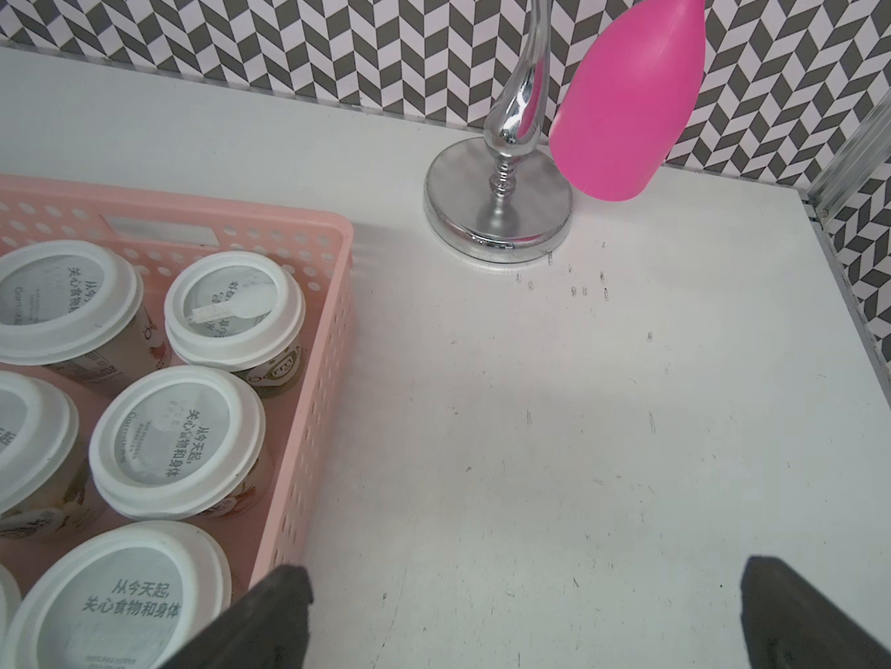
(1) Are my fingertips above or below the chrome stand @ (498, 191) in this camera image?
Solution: below
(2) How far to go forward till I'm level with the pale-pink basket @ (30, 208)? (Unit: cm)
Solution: 20.8 centimeters
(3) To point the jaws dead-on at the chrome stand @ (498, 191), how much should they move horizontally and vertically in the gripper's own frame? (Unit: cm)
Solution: 0.3 centimeters to the left / 0.1 centimeters up
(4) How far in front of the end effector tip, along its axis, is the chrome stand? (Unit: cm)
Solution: 37.0 centimeters
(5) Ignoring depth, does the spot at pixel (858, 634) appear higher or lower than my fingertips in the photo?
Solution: lower
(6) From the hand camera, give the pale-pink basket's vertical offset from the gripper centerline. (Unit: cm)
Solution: 2.4 centimeters up
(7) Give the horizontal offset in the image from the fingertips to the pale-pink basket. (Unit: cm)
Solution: 29.2 centimeters to the left
